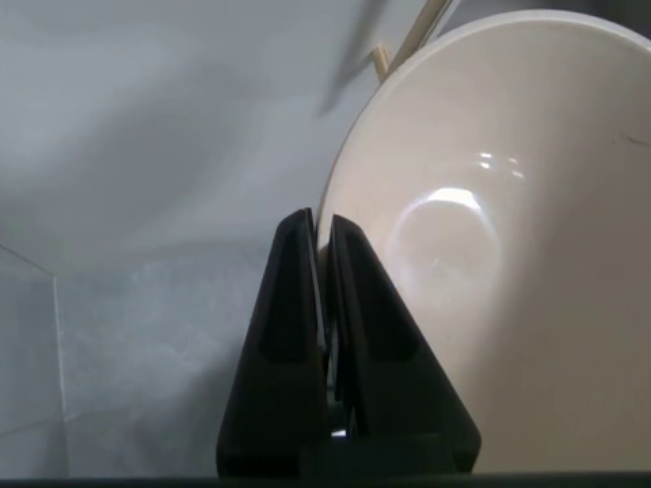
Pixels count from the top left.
**Question:** Need the closer of the spot at pixel (x=29, y=243) and the spot at pixel (x=103, y=399) to the camera.
**Answer:** the spot at pixel (x=29, y=243)

**Question:** How much distance separates the camera from the spot at pixel (x=140, y=265) in inches?
**Answer:** around 29.2 in

**Question:** Estimate how far from the lens the spot at pixel (x=408, y=236) is. In inches, please.
**Answer:** around 7.2 in

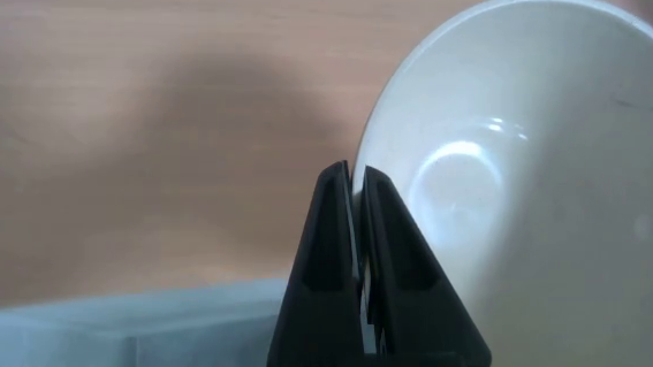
**Question:** Need the closer of the spot at pixel (x=5, y=7) and the spot at pixel (x=359, y=8) to the camera.
**Answer:** the spot at pixel (x=5, y=7)

**Question:** How much distance separates the camera from the spot at pixel (x=530, y=132) in inches?
**Answer:** around 7.2 in

**Question:** Estimate how far from the lens the spot at pixel (x=644, y=289) is. In inches, please.
**Answer:** around 6.2 in

